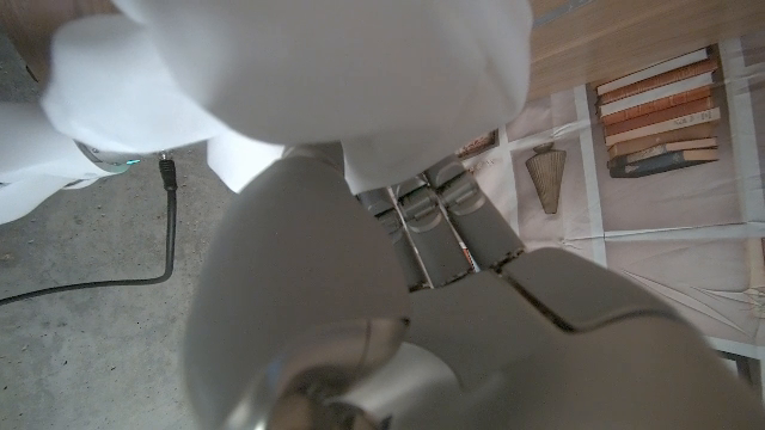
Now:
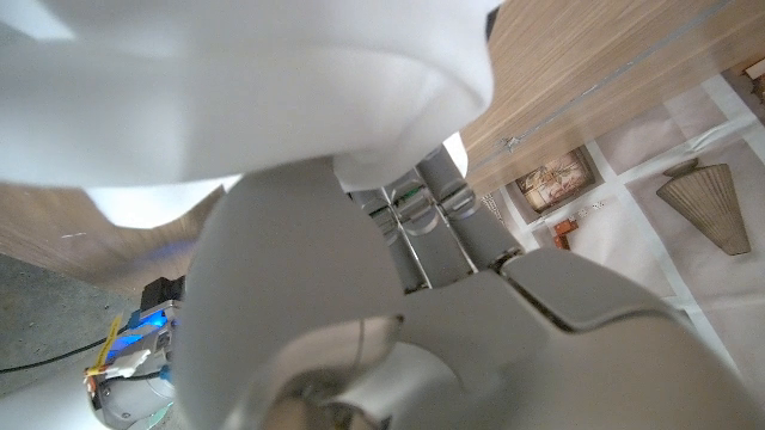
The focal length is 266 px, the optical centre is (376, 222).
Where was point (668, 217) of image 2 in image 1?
[525, 182]
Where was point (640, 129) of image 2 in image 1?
[532, 111]
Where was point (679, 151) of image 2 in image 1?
[547, 134]
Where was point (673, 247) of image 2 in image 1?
[521, 203]
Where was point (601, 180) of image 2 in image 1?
[498, 144]
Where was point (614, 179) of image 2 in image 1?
[505, 145]
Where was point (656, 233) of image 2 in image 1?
[516, 191]
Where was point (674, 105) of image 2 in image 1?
[555, 99]
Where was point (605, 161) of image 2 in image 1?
[504, 130]
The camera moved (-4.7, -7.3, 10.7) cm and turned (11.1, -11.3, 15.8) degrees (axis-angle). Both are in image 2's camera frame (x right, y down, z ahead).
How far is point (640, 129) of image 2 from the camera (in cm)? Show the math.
Match in image 1: (532, 111)
Lens distortion: small, but non-square pixels can throw off triangulation
Depth by eye ≈ 44.2 cm
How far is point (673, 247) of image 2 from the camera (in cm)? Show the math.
Match in image 1: (521, 203)
Lens distortion: small
With the camera's turn undone = (521, 203) rotated by (-11.1, 11.3, -15.8) degrees = (590, 203)
Shift in x = 590 − 673 = -83 px
Pixels from centre = 590 − 376 = 214 px
Depth = (focal length × move right − pixels from centre × move ahead) / shift = (266 × (-4.7) − 214 × 10.7) / (-83) = (-1250.2 − 2289.8) / (-83) = -3540 / (-83) = 42.7 cm
